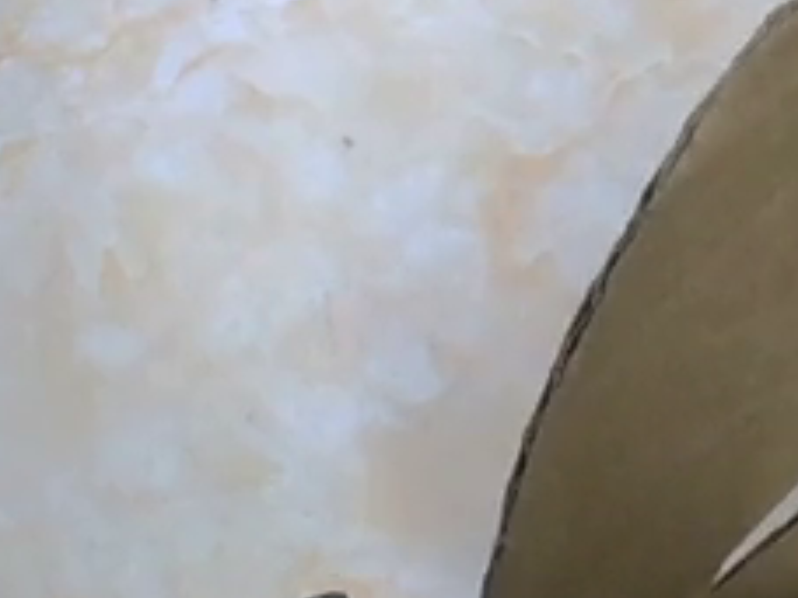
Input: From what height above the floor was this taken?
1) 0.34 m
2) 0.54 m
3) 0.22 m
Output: 1
